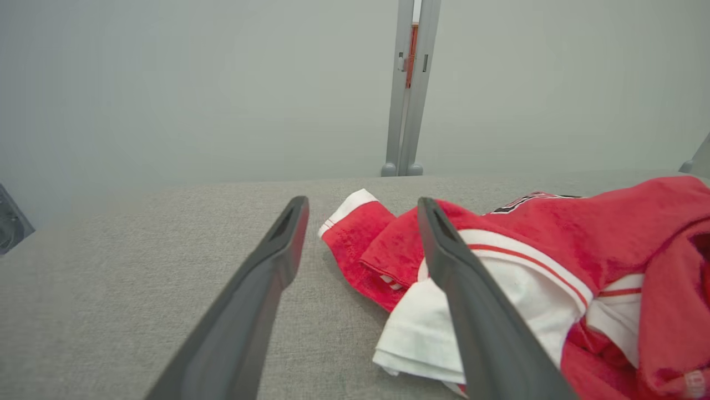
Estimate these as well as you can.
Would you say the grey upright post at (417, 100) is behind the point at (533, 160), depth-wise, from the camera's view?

nope

